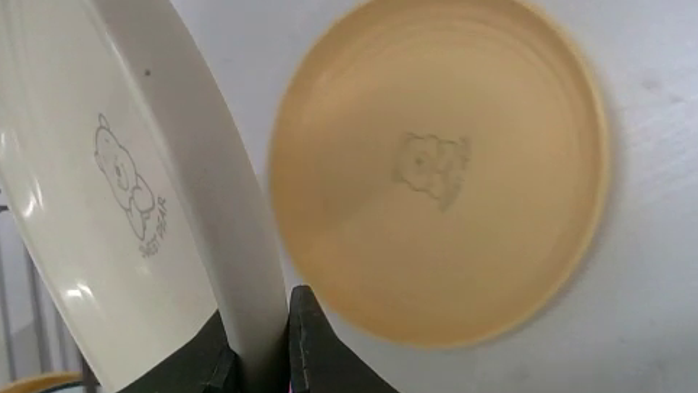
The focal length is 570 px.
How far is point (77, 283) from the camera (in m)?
0.24
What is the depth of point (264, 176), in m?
0.41
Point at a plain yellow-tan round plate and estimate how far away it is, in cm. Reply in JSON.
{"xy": [440, 161], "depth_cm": 32.3}
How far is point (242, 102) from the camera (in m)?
0.42
